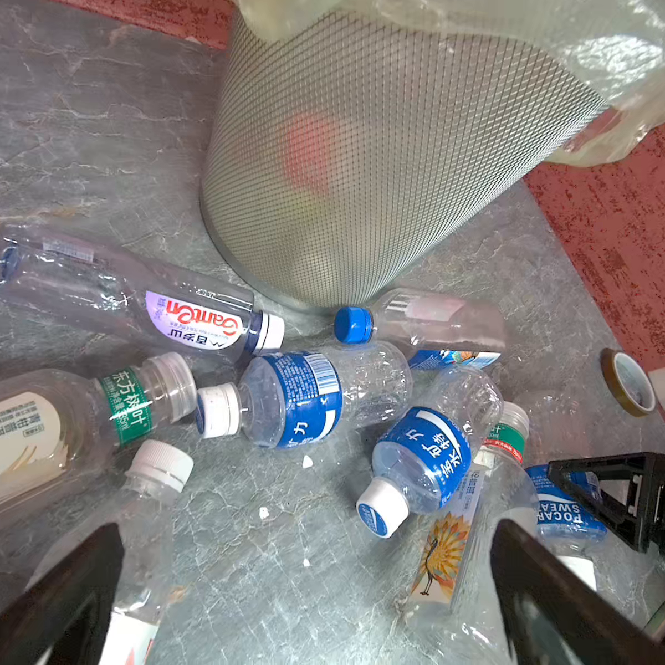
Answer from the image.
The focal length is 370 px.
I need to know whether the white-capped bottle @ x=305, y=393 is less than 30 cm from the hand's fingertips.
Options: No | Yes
Yes
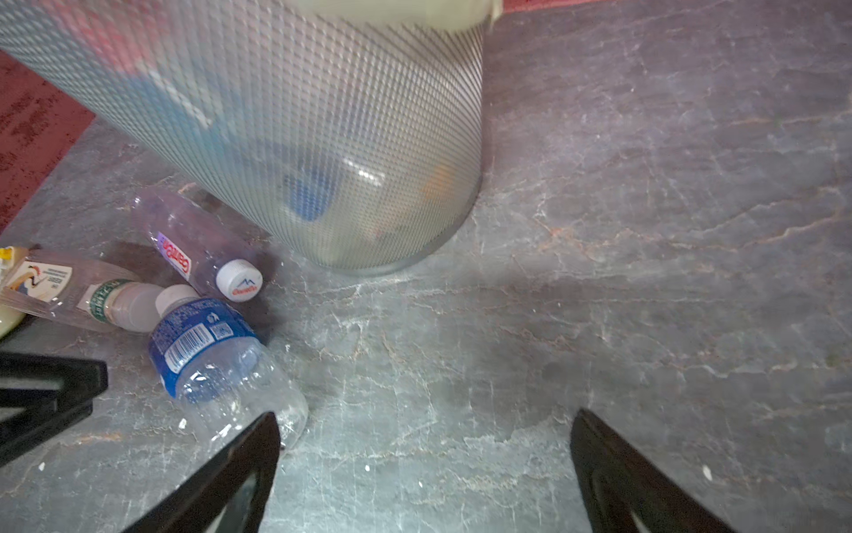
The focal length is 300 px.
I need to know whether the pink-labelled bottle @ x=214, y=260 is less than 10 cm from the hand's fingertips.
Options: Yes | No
No
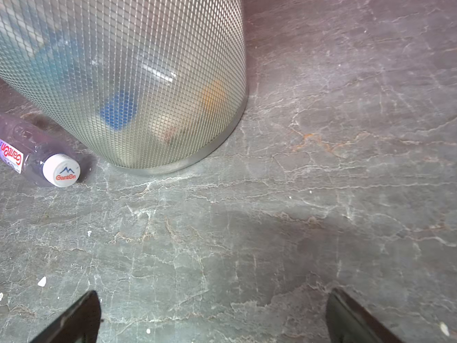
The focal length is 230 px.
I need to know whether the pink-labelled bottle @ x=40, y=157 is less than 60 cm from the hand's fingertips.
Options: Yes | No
Yes
